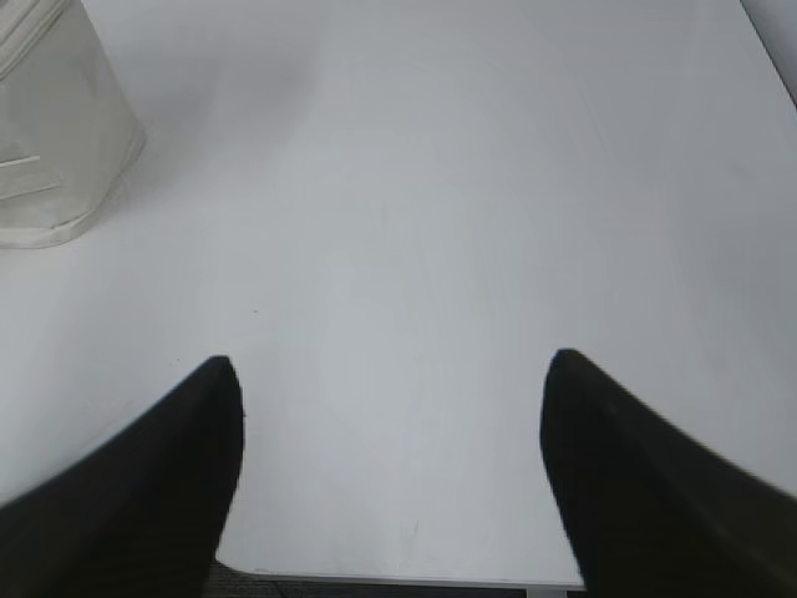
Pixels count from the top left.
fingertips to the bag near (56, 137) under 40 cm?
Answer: yes
